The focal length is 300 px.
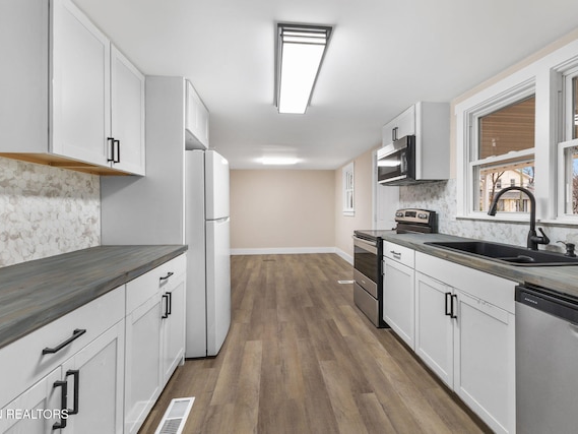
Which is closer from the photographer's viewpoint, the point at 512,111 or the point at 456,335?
the point at 456,335

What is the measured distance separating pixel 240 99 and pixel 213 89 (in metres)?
0.30

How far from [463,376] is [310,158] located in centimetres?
507

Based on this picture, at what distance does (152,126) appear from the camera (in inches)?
92.8

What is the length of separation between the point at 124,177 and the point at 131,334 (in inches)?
52.5

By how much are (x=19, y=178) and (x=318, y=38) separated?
1803 mm

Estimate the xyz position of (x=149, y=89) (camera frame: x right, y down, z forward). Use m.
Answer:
(-1.07, -0.98, 2.38)

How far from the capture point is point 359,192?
19.8 ft

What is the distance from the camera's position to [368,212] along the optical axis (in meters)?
5.41

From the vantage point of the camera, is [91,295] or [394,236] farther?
[394,236]

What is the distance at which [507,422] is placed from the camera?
1351 mm

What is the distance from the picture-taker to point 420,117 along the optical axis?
2909 mm

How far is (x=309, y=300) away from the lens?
12.8 ft

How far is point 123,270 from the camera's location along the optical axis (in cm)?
141

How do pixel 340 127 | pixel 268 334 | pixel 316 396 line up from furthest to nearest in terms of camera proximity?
pixel 340 127
pixel 268 334
pixel 316 396

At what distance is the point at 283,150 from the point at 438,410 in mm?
4498

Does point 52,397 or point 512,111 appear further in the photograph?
point 512,111

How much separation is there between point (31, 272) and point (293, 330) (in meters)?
2.13

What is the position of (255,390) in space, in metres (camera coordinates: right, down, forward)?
(-0.22, 1.14, 1.98)

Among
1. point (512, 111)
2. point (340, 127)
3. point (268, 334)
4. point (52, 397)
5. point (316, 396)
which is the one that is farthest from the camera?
point (340, 127)

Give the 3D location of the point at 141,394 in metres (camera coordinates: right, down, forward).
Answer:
(-0.74, 0.90, 1.56)

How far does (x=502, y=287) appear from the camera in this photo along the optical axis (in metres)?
1.39

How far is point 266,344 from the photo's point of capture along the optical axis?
2667 millimetres
